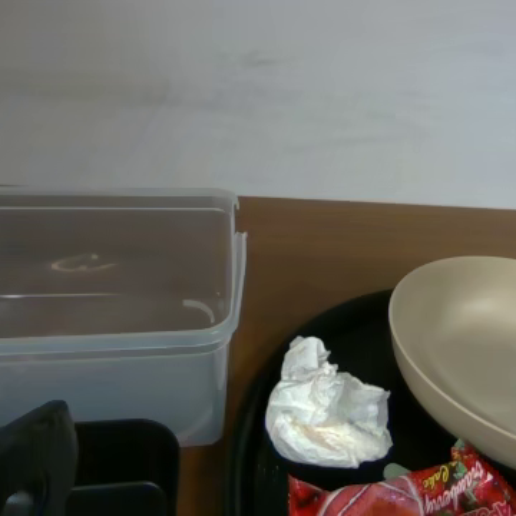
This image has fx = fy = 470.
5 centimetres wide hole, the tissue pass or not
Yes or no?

No

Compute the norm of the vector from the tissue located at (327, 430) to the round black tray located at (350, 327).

Around 11.3 centimetres.

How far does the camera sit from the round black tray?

Depth: 38.7 centimetres.

